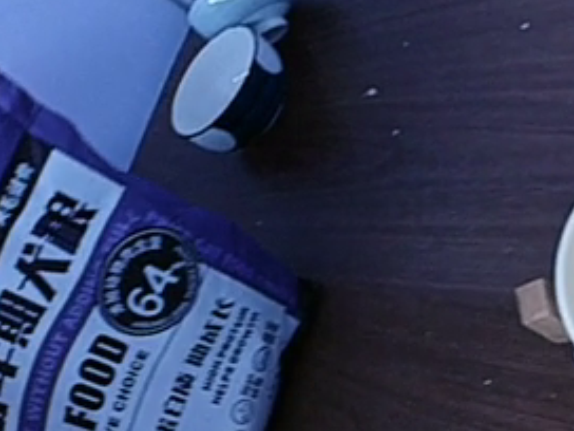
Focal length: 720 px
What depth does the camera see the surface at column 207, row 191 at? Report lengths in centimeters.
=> 67.5 centimeters
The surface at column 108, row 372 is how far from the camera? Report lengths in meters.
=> 0.391 meters
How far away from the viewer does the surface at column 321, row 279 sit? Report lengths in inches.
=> 20.3 inches
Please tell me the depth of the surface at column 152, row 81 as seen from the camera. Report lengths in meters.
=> 0.891 meters
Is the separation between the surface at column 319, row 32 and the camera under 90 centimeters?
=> yes
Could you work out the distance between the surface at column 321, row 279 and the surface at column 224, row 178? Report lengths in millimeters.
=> 188 millimeters
